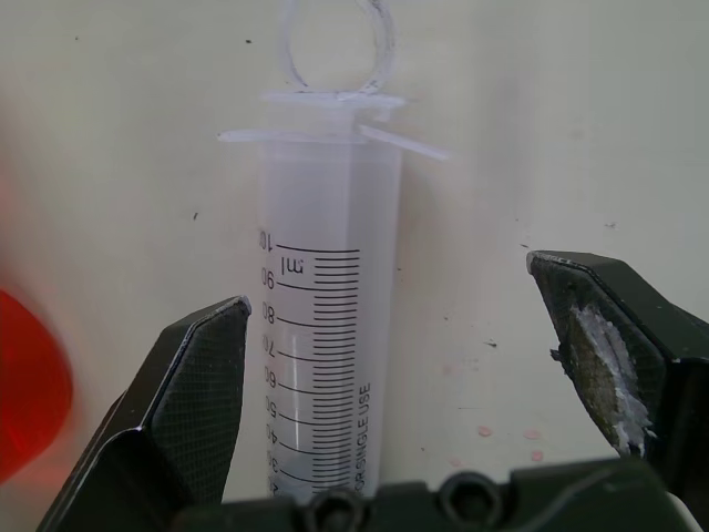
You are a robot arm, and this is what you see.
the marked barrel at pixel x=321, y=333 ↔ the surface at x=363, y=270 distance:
2.0 centimetres.
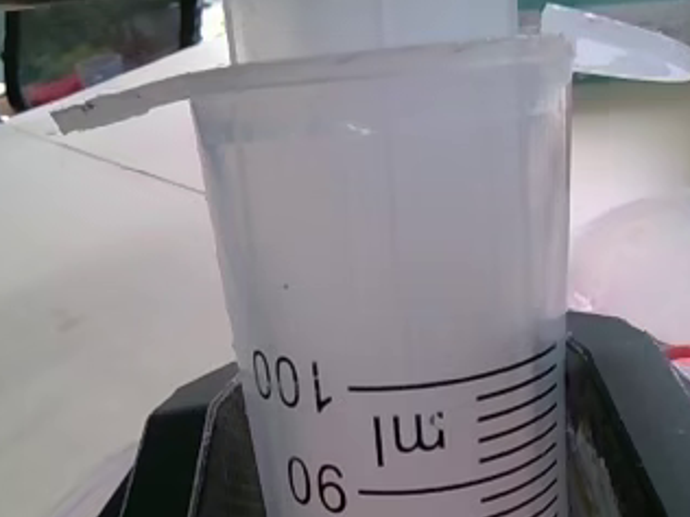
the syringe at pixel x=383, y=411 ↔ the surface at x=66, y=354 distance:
29.5 centimetres.
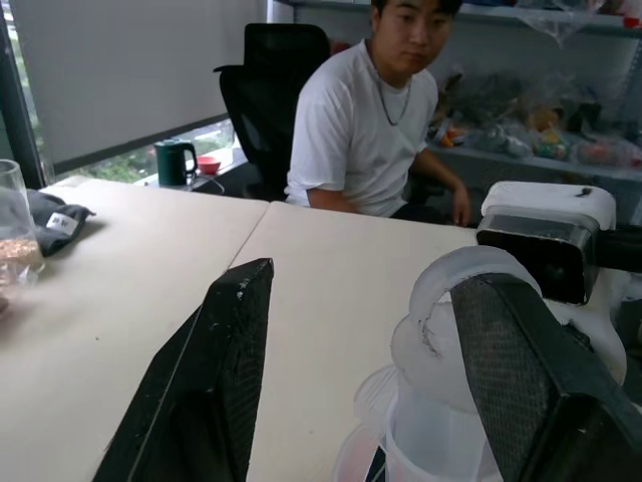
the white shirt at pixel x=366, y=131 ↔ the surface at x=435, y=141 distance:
53.9 centimetres.
